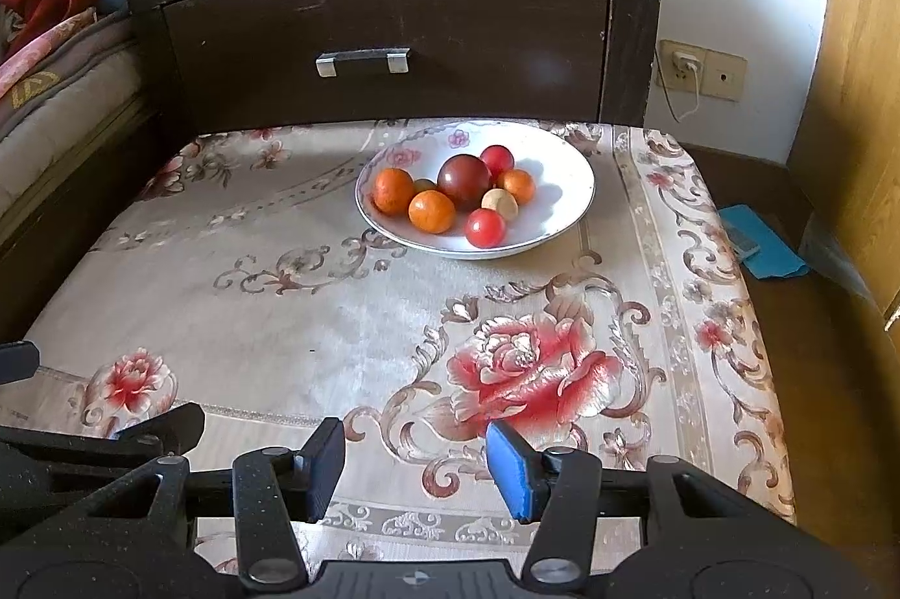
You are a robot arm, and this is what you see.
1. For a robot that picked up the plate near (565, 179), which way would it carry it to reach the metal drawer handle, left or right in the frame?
Left
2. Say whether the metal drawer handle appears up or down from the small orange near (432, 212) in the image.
Up
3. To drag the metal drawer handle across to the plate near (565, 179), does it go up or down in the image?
Down
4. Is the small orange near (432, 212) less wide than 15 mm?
No
